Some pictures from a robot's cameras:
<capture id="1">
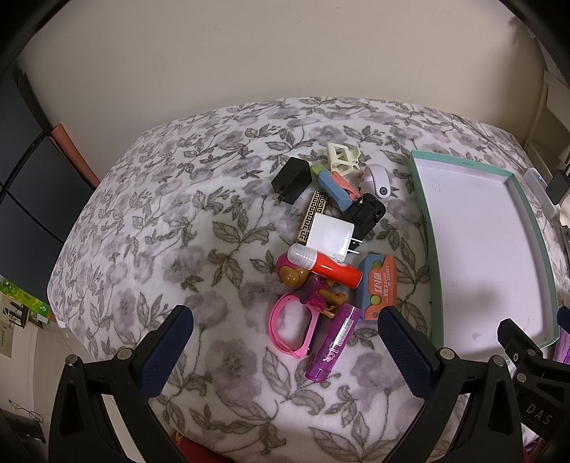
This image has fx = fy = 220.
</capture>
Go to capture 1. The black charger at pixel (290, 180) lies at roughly 26.5 centimeters from the camera.
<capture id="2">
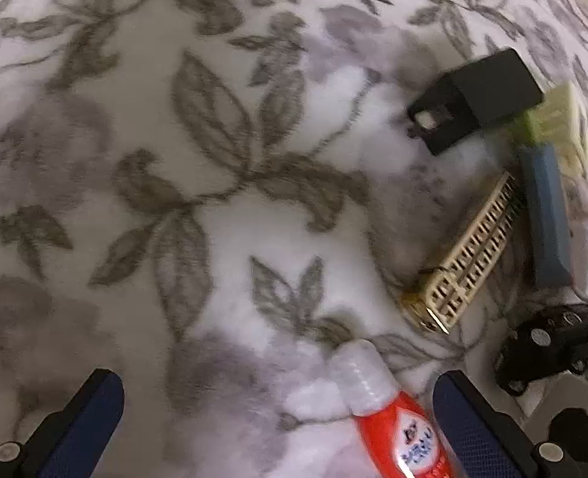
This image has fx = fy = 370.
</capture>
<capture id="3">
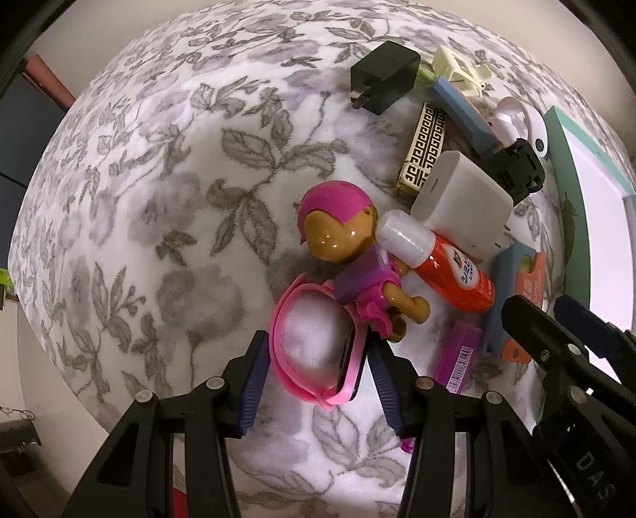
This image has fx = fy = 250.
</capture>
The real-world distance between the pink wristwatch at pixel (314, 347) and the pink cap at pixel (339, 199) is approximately 7.5 centimeters.
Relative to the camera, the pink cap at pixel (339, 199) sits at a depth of 10.2 centimeters.
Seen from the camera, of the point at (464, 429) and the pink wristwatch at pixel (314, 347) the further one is the pink wristwatch at pixel (314, 347).
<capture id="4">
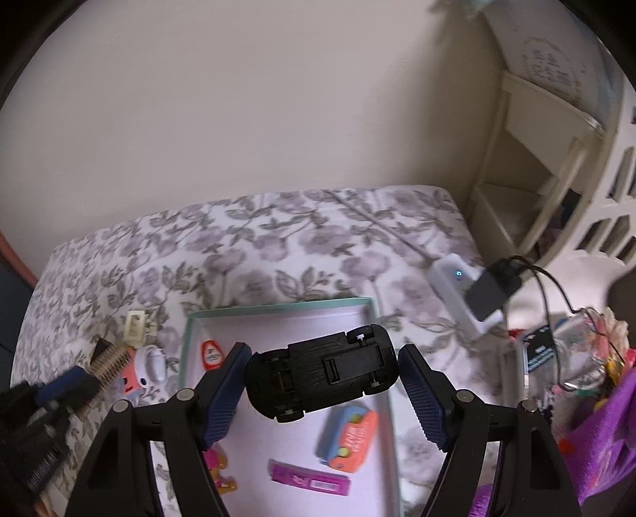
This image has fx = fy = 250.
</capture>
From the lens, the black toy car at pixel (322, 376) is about 10.4 centimeters away.
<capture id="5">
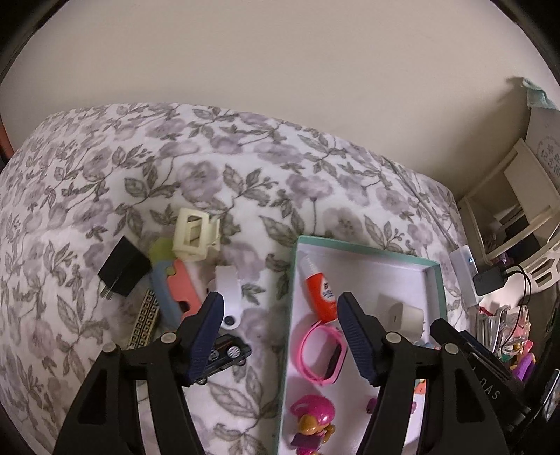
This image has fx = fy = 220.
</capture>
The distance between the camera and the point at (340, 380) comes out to 18.7 centimeters.
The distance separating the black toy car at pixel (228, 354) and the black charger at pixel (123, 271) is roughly 12.1 centimeters.
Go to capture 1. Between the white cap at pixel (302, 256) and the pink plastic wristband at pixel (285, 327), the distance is 7.8 centimeters.
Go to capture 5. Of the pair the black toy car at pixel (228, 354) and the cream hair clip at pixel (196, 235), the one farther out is the cream hair clip.
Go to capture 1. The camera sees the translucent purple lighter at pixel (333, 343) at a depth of 17.6 centimeters.
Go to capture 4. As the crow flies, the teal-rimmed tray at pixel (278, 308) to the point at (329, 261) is 10.6 centimeters.
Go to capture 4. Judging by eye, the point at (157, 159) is 36.9 centimeters from the camera.
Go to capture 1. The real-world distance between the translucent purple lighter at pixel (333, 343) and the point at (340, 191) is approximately 16.7 centimeters.
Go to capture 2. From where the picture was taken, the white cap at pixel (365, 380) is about 11.8 centimeters away.
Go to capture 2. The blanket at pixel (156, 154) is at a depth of 12.7 centimeters.
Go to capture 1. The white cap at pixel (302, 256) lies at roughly 19.2 centimeters from the camera.
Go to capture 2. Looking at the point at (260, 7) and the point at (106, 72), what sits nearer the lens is the point at (106, 72).
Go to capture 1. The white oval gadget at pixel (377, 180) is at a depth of 22.9 centimeters.
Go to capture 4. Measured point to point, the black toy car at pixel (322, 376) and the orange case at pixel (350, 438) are 14.3 centimeters apart.
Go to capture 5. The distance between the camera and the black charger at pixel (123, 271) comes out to 15.9 centimeters.
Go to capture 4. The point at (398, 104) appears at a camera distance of 32.5 centimeters.
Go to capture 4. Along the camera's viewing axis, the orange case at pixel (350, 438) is 19.7 centimeters out.
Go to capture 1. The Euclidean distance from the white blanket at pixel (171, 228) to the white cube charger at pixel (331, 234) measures 25.2 centimeters.
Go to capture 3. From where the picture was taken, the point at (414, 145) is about 12.8 centimeters away.
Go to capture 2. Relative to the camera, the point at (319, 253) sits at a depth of 13.6 centimeters.
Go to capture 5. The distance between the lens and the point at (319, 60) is 27.1 centimeters.
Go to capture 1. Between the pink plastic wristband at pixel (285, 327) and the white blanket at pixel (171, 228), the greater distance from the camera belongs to the white blanket.
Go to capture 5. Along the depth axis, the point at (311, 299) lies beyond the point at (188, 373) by 16.2 centimeters.
